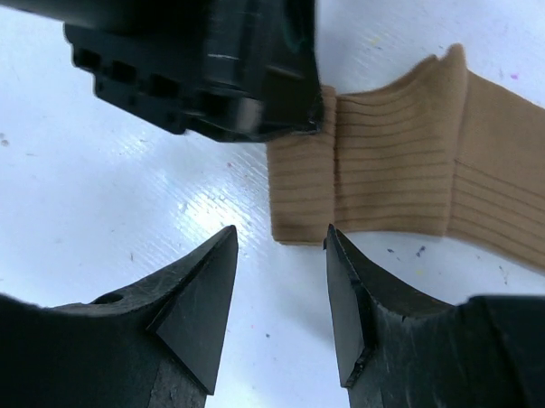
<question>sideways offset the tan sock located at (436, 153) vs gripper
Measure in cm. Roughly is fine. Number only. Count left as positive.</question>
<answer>-8</answer>
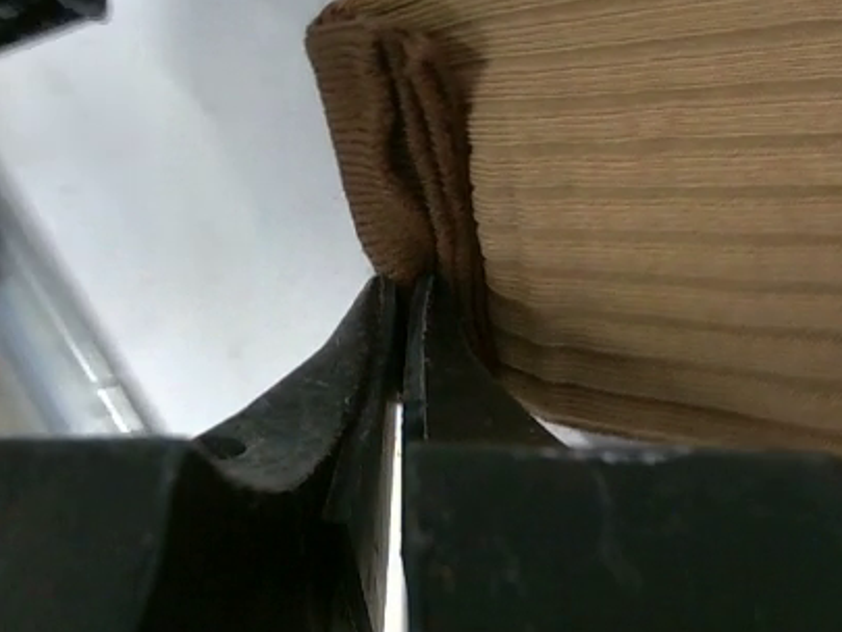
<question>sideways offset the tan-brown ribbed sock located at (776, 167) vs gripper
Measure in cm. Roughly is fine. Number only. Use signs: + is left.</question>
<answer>-5</answer>
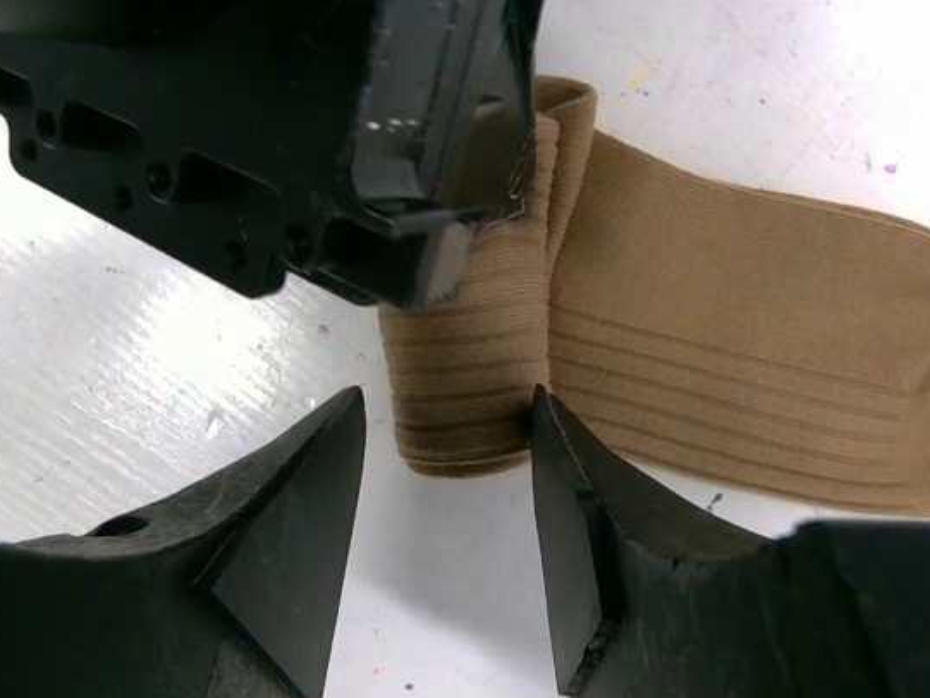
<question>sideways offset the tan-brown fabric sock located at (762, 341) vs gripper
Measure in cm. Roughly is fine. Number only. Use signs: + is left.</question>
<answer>-8</answer>
